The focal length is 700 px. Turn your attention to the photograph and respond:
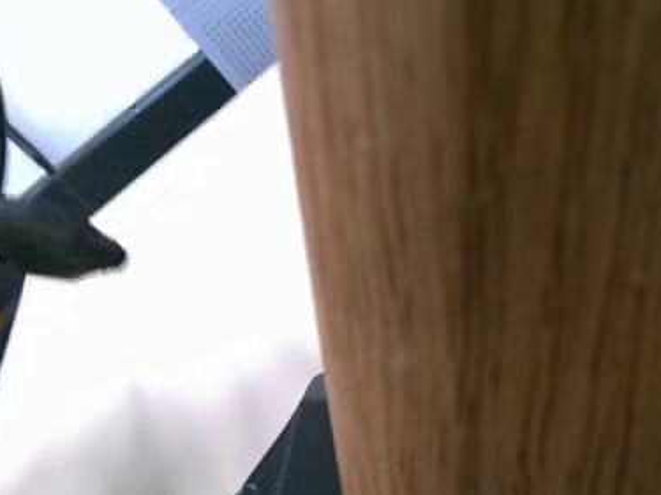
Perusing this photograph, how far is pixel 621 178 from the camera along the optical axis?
0.036 meters

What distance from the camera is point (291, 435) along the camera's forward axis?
7.3cm

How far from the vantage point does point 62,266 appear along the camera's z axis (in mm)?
204

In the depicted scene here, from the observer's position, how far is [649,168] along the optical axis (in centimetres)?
3.6

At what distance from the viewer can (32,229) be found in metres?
0.198

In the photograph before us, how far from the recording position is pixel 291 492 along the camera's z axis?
0.065m

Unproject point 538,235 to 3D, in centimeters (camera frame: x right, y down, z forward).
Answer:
(1.2, -0.1, 3.8)

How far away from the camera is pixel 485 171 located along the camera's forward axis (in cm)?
3.7

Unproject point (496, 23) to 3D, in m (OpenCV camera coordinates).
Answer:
(0.008, -0.011, 0.034)

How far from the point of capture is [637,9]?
1.28 inches

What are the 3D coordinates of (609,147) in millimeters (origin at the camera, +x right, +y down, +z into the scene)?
(15, -5, 36)

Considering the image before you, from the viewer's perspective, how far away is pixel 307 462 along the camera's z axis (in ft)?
0.223
